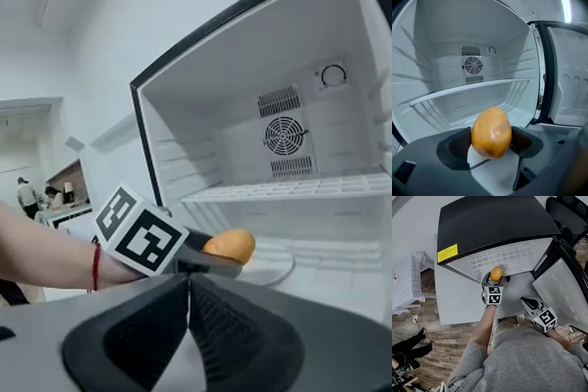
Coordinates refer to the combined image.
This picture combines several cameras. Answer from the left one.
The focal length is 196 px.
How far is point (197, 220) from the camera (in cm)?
43.3
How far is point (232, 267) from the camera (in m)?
0.253
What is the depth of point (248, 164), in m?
0.463
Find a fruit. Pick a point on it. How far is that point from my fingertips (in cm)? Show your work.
Where the fingertips would meet: at (174, 274), depth ≈ 10.7 cm
Fruit: at (229, 246), depth ≈ 27.8 cm
Forward = object depth − fingertip depth = 27.8 − 10.7 = 17.1 cm
Right of the fingertips ≈ 7.1 cm
Down from the fingertips ≈ 4.3 cm
Total distance = √(forward² + right² + down²) = √(17.1² + 7.1² + 4.3²) = 19.0 cm
